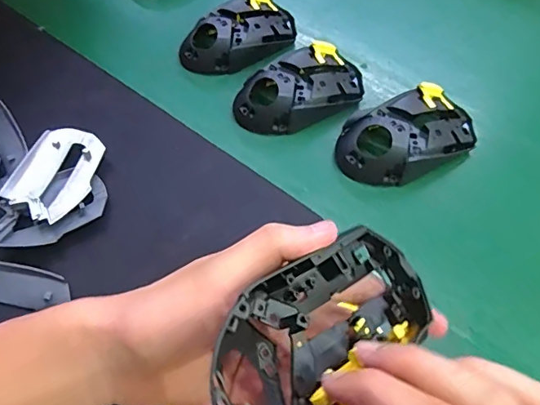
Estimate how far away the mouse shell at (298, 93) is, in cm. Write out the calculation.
Edge pixels: (236, 122), (354, 64)
Physical size ≈ 11.3 cm
Size in the image = √((354 − 236)² + (122 − 64)²) = 131 px
Focal length ≈ 480 px
Distance = focal length × physical size ÷ size in the image = 480 × 11.3 ÷ 131 = 41.4 cm
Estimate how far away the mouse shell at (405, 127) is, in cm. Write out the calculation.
Edge pixels: (337, 168), (465, 110)
Physical size ≈ 11.3 cm
Size in the image = √((465 − 337)² + (168 − 110)²) = 141 px
Distance = focal length × physical size ÷ size in the image = 480 × 11.3 ÷ 141 = 38.5 cm
